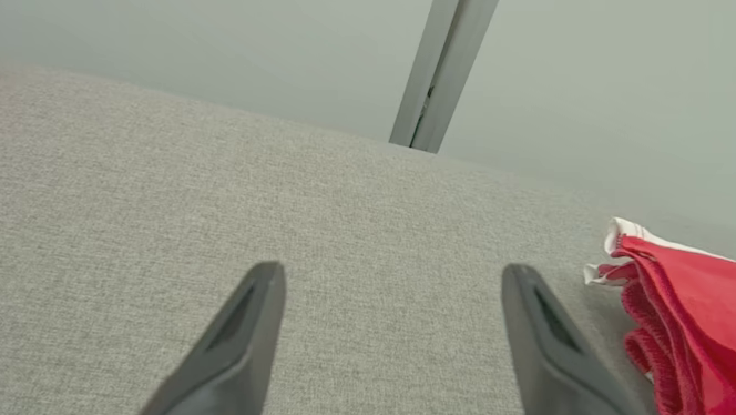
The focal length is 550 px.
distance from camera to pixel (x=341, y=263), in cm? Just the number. 28.2
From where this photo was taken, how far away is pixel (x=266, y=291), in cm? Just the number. 9.3
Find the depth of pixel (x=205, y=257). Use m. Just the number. 0.258
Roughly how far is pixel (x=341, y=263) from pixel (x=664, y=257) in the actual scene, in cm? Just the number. 16.7
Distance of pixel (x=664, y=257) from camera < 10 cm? nope
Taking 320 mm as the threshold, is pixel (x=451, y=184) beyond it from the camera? yep
